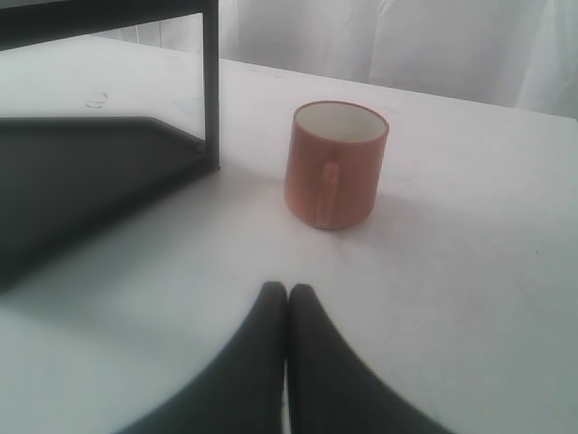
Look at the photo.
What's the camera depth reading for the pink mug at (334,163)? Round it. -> 35 centimeters
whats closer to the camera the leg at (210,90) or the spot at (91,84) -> The leg at (210,90)
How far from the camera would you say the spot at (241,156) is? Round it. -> 50 centimeters
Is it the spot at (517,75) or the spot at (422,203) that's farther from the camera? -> The spot at (517,75)
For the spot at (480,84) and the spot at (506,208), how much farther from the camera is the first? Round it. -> 28 centimeters
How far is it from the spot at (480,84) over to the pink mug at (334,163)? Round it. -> 50 centimeters
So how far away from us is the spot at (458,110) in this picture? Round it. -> 65 centimeters
